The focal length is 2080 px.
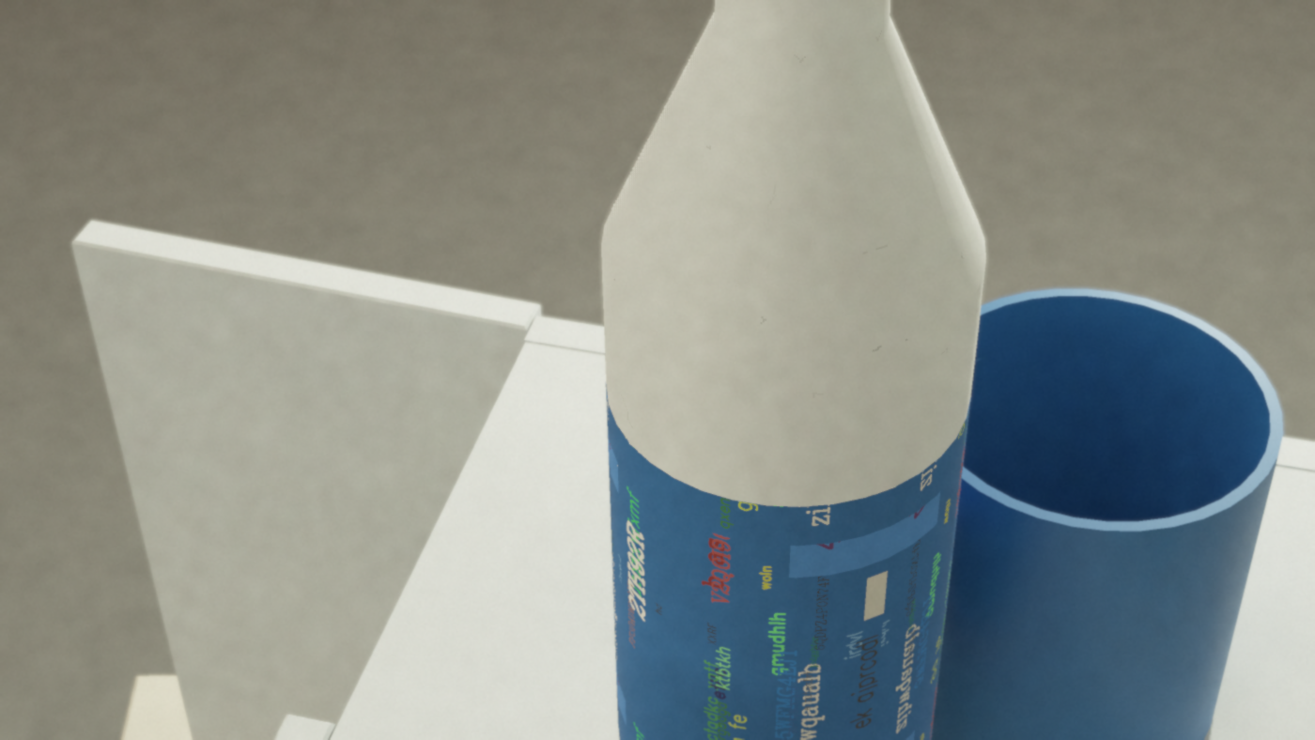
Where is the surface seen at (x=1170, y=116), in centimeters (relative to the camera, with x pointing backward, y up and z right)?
(-264.6, 32.3, 65.4)

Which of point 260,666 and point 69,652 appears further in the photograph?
point 69,652

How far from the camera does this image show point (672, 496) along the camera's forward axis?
1.363 ft

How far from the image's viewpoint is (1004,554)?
48.7 centimetres

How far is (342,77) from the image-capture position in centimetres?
273.8

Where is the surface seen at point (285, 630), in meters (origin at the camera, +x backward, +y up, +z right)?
(-0.829, -0.104, -0.149)

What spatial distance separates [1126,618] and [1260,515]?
0.136ft

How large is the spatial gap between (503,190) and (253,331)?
71.97 inches

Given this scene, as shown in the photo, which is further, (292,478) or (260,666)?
(260,666)

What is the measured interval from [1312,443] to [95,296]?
0.416 m

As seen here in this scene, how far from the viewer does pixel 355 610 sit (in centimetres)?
80.7

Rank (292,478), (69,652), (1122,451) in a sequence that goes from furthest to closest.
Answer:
(69,652), (292,478), (1122,451)

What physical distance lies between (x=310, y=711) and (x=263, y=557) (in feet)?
0.292

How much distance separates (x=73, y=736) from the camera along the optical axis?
189.7 cm

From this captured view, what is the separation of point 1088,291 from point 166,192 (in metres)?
2.140

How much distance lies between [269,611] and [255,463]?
0.272ft

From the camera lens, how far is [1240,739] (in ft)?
1.806

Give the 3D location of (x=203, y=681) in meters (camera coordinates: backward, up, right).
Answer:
(-0.869, -0.130, -0.190)

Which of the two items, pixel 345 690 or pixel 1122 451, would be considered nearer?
pixel 1122 451

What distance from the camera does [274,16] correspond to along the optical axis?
9.376 ft

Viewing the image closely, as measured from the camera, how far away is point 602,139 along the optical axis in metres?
2.621

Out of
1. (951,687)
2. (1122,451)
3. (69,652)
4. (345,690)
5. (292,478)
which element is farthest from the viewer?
(69,652)

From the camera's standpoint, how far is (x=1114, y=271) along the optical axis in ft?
7.886
